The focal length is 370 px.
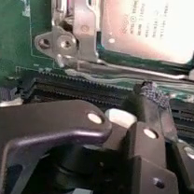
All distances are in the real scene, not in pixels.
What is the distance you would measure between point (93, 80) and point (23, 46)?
0.120 ft

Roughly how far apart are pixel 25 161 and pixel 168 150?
5.4 cm

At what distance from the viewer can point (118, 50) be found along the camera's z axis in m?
0.16

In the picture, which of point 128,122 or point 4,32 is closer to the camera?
point 128,122

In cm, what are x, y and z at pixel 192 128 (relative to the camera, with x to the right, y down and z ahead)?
(4.6, 1.5, 17.6)

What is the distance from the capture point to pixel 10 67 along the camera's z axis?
0.19 m

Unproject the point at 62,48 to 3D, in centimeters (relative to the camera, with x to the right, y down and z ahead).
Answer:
(-1.5, -2.1, 16.6)

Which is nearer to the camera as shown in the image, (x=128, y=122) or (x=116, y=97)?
(x=128, y=122)

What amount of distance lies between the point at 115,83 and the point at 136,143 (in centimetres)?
6.9

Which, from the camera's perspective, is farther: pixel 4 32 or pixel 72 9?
pixel 4 32

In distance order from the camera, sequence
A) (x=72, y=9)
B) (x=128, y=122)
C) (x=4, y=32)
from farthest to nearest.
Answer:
(x=4, y=32) → (x=72, y=9) → (x=128, y=122)

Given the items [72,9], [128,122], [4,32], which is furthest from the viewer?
[4,32]

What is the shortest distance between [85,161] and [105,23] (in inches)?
2.60

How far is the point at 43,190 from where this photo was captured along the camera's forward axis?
10.6cm

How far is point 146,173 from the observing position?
0.303 feet

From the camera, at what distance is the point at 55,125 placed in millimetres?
101

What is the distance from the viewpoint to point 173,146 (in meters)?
0.13

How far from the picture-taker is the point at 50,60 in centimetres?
17.8

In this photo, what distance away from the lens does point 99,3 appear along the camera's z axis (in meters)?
0.15

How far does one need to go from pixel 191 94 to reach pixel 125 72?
0.106 feet

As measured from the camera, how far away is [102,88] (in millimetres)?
178

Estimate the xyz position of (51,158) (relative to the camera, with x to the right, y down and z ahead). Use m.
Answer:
(-0.013, 0.018, 0.108)

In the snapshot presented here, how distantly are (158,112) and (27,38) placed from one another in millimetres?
72
